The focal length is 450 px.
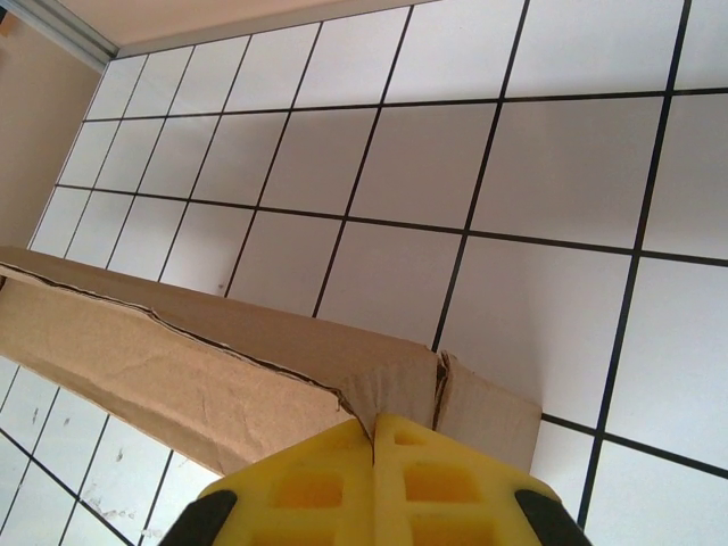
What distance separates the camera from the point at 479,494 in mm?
63

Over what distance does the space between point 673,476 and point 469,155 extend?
0.723 feet

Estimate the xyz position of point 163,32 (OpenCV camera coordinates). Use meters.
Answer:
(-0.270, -0.330, 0.599)

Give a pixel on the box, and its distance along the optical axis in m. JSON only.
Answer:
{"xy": [172, 364], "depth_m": 0.167}

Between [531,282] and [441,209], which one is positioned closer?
[531,282]

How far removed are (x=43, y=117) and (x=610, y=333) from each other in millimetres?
765

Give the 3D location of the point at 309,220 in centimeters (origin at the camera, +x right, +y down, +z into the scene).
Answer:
(-4.4, -4.7, 37.0)

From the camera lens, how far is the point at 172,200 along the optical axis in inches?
18.67

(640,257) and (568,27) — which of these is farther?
(568,27)

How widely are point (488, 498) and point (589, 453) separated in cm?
20.6

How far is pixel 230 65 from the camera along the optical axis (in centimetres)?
49.4

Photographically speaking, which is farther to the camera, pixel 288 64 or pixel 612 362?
pixel 288 64

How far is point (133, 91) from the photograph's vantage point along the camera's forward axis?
1.929ft

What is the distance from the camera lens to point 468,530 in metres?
0.057

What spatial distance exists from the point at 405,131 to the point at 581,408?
23.0cm

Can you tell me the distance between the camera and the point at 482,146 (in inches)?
12.28

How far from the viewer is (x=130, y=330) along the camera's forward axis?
184mm

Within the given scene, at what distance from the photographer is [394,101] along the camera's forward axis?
1.189 feet
